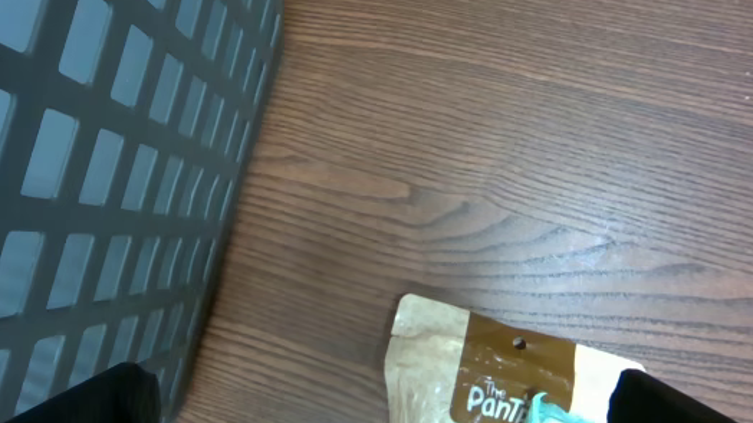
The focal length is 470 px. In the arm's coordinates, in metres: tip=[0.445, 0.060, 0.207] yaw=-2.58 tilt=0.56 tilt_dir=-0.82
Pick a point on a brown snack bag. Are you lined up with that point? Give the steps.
Brown snack bag: at (492, 392)
Where the gripper would land: (412, 311)
Error right in the picture ≈ 0.046 m
Error up in the picture ≈ -0.043 m
Picture right, in the arm's axes = (cos(yaw), sin(yaw)) = (cos(-2.58), sin(-2.58)) = (-0.846, -0.533)
Picture up, in the arm's axes = (-sin(yaw), cos(yaw)) = (0.533, -0.846)
Move = error right × picture right + error up × picture up = 0.046 × (-0.846, -0.533) + (-0.043) × (0.533, -0.846) = (-0.062, 0.012) m
Goal = tip + move = (0.445, 0.060) + (-0.062, 0.012) = (0.383, 0.072) m
Length of the move = √((-0.062)² + 0.012²) = 0.063 m
Lined up (within 0.02 m)? 0.063 ≥ 0.02, so no
